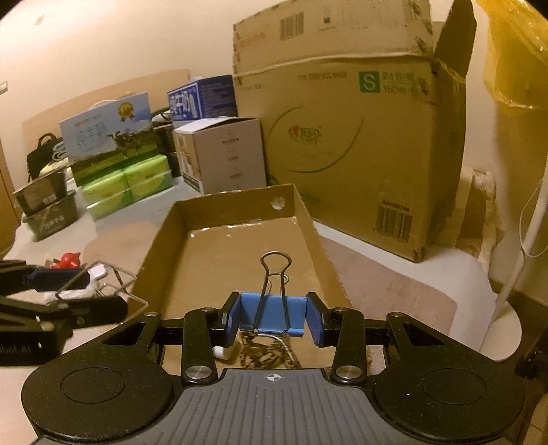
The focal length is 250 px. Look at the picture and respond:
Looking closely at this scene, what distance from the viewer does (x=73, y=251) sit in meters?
0.447

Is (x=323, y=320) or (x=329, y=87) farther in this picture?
(x=329, y=87)

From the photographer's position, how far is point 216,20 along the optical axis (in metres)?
1.179

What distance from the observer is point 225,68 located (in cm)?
135.6

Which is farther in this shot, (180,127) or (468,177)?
(468,177)

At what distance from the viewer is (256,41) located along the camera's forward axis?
361mm

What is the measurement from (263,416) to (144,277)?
270 millimetres

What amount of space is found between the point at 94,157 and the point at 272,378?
741mm

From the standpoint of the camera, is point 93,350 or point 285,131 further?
point 285,131

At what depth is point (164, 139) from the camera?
692 mm

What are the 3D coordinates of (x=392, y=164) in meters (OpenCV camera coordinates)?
(0.149, -0.090, 0.286)

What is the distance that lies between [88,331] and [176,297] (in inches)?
5.61

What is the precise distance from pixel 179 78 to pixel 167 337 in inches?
80.55

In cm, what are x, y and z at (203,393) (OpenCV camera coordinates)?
(-1.6, 3.6, 4.9)

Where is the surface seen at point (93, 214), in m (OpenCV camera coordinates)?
(-0.471, -0.059, 0.555)

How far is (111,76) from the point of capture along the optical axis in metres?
1.251

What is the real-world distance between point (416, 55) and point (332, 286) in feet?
0.889

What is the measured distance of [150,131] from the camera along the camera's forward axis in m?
0.633

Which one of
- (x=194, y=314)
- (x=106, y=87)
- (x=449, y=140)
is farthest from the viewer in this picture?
(x=106, y=87)

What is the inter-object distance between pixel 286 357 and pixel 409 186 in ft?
0.797

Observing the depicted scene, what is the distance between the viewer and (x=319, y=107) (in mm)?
329

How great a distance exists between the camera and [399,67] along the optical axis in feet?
0.706

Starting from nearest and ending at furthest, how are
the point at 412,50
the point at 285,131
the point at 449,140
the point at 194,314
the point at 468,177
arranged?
the point at 194,314, the point at 412,50, the point at 449,140, the point at 285,131, the point at 468,177
